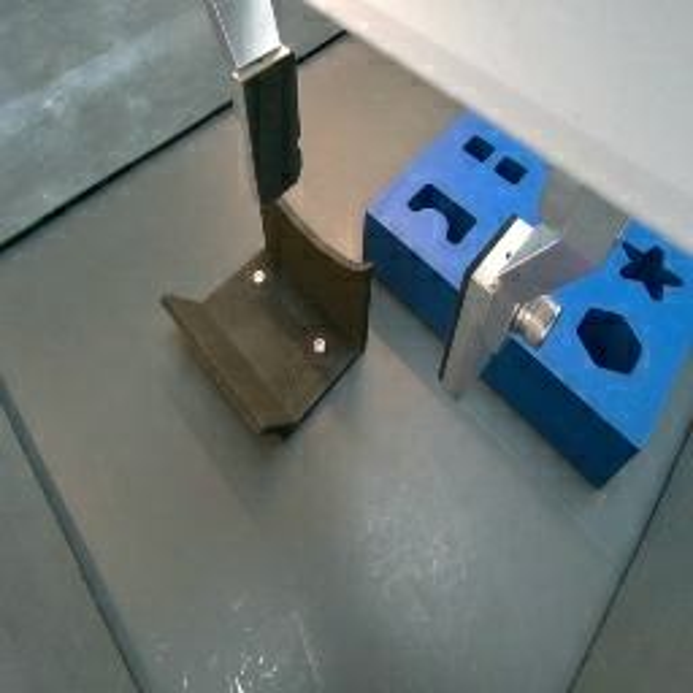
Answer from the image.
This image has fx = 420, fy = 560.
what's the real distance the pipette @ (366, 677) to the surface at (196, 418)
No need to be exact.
This photo doesn't show any pipette.

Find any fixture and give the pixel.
(272, 339)

